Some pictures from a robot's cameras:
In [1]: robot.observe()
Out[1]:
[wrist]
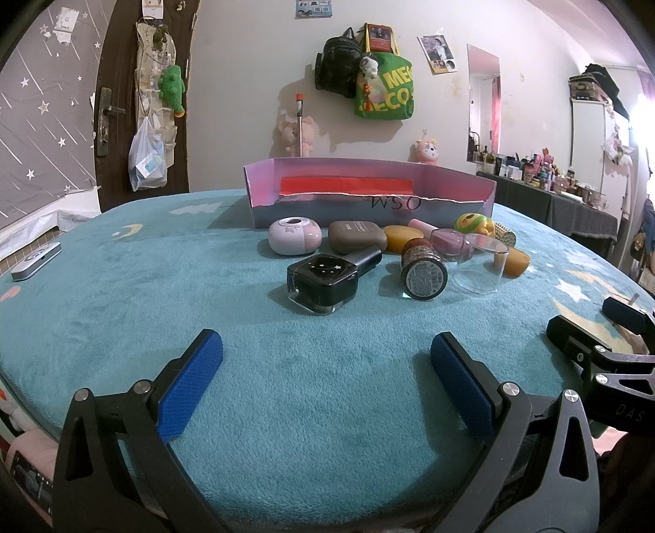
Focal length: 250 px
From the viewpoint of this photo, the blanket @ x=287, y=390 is 9.1 cm away.
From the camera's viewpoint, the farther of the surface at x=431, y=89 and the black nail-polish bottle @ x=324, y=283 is the surface at x=431, y=89.
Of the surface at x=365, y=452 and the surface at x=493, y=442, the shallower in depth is the surface at x=493, y=442.
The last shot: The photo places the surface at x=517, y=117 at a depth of 122.0 cm.
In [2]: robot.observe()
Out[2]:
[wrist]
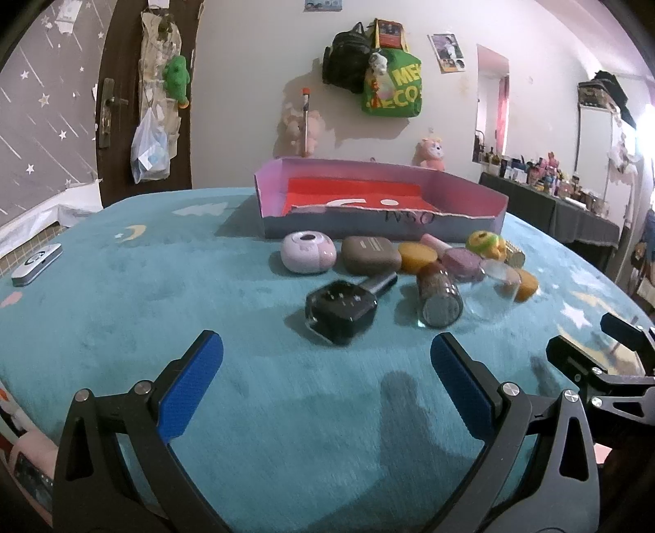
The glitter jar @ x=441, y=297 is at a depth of 14.1 cm.
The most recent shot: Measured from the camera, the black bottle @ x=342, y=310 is 13.4 cm away.
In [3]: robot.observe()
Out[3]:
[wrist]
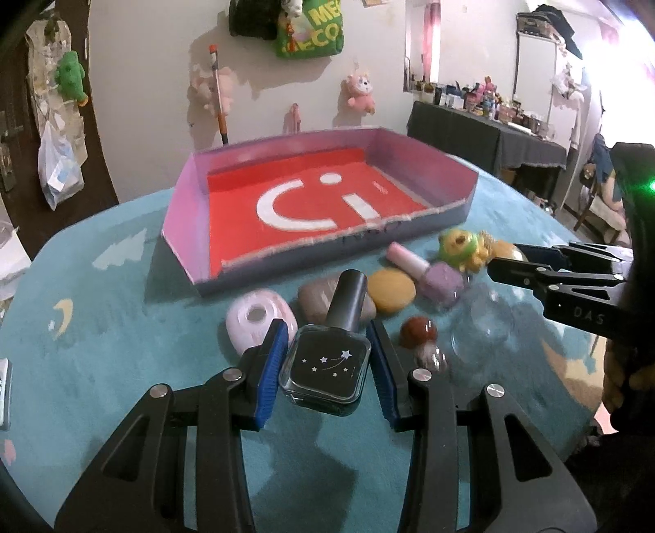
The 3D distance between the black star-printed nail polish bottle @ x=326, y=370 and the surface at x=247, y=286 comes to 13.1 cm.
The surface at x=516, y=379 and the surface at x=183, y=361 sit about 24.4 cm from each other.
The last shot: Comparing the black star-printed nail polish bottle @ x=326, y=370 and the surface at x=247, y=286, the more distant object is the surface at x=247, y=286.
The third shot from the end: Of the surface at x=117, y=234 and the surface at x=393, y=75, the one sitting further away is the surface at x=393, y=75.
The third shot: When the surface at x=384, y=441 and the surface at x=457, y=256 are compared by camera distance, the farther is the surface at x=457, y=256.
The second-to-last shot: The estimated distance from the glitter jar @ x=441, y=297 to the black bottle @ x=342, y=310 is 6.1 cm.
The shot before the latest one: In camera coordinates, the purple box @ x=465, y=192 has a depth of 36.4 cm.
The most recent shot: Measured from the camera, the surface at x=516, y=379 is 13.0 cm away.
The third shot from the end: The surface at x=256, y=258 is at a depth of 20.3 cm.
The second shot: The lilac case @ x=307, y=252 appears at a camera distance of 19.4 cm.
